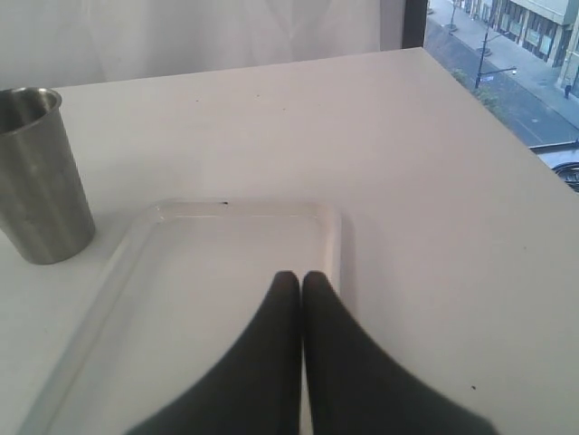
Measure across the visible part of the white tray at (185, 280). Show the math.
True span ~ 24.5 cm
Edge pixels: (48, 380), (309, 203)
Span in the image = sqrt((309 - 48)**2 + (380 - 203)**2) = 315 px
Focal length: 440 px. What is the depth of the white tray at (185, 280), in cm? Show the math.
Distance from the camera = focal length * true span / span in the image = 440 * 24.5 / 315 = 34.2 cm
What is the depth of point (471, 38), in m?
2.16
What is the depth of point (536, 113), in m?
2.02
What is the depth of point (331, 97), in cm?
63.4
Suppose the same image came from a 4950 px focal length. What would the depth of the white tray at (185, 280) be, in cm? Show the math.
Distance from the camera = focal length * true span / span in the image = 4950 * 24.5 / 315 = 385.0 cm
